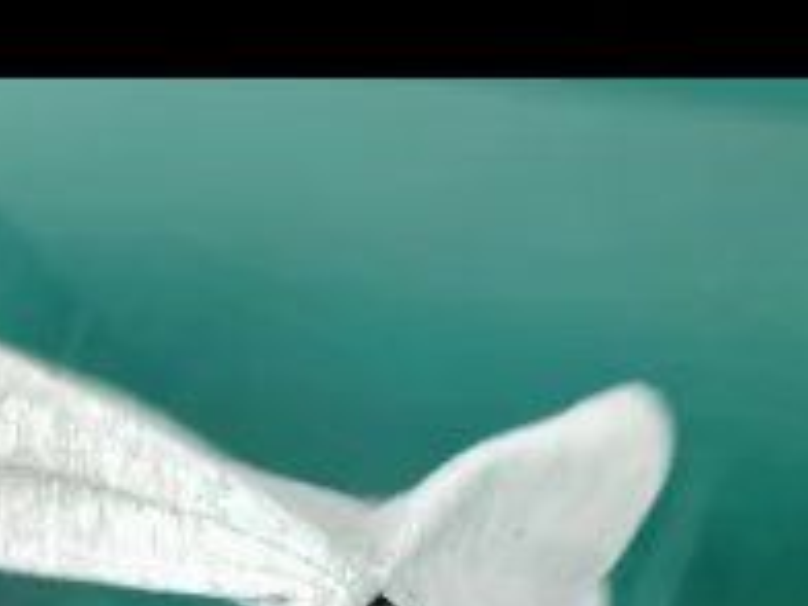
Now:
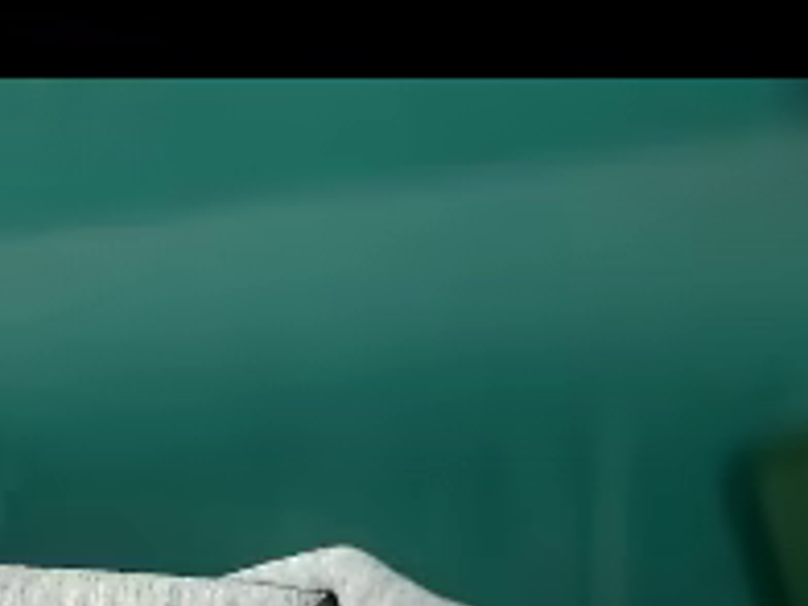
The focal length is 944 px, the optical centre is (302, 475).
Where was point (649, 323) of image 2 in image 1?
out of view
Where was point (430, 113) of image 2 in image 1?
out of view
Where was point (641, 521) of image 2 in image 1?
out of view
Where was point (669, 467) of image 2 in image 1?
out of view
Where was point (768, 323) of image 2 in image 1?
out of view
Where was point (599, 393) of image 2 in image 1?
out of view
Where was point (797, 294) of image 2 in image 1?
out of view
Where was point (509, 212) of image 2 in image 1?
out of view
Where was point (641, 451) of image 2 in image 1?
out of view
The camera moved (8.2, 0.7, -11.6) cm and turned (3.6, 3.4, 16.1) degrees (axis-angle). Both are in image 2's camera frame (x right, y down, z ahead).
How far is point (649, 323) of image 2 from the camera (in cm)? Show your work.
In image 1: out of view, so can't triangulate
Estimated depth ≈ 59.0 cm
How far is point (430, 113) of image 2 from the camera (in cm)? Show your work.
In image 1: out of view, so can't triangulate
Estimated depth ≈ 65.6 cm
